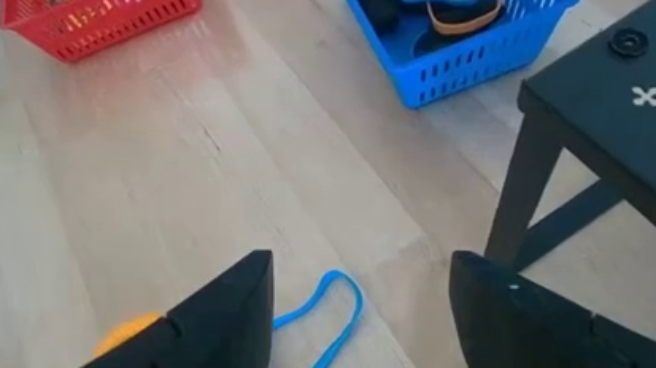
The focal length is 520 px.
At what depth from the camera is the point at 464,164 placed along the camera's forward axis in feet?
1.002

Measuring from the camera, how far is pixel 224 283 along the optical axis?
3.41 inches

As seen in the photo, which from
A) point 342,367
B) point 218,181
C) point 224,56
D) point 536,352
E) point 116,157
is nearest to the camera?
point 536,352

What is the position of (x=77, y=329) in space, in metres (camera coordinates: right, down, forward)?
(-0.149, 0.086, 0.301)

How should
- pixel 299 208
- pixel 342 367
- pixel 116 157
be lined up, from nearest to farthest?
pixel 342 367, pixel 299 208, pixel 116 157

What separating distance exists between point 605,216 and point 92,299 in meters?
0.297

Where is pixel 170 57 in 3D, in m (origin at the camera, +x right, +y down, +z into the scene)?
(-0.123, -0.099, 0.400)

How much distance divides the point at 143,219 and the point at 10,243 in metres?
0.097

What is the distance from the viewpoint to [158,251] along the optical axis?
31.7 centimetres

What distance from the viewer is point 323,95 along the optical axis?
1.154ft

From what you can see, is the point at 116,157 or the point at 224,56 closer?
the point at 116,157

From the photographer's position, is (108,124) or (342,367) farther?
(108,124)

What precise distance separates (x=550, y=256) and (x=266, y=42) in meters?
0.249

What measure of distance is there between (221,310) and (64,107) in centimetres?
38.1

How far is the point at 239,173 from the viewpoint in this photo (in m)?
0.334

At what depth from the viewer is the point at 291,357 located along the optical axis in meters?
0.269

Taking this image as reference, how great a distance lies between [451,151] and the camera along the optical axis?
1.021 ft

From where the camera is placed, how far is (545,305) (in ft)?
0.257

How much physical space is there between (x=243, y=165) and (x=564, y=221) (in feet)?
0.636

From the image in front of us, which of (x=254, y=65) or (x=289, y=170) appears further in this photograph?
(x=254, y=65)

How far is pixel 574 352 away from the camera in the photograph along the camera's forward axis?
6.5cm

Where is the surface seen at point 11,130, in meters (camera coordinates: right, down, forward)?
(-0.246, -0.042, 0.395)

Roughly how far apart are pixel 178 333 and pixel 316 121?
282 mm
